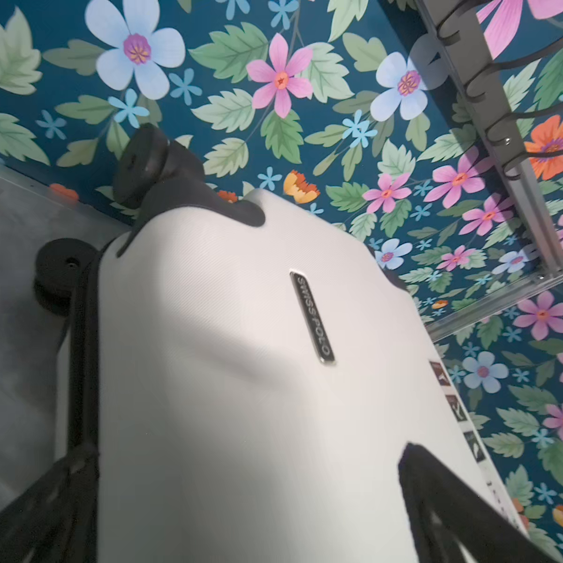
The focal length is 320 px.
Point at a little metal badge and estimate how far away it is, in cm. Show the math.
Location: (311, 317)
Edges: (296, 272), (329, 363)
Size in pixels = sqrt((329 - 296)^2 + (363 - 272)^2) = 97 px
Actual size ≈ 6.0 cm
Distance from the camera = focal length * actual size / size in pixels = 320 * 6.0 / 97 = 19.8 cm
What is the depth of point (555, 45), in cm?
34.2
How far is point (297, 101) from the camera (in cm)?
36.3
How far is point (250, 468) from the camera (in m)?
0.128
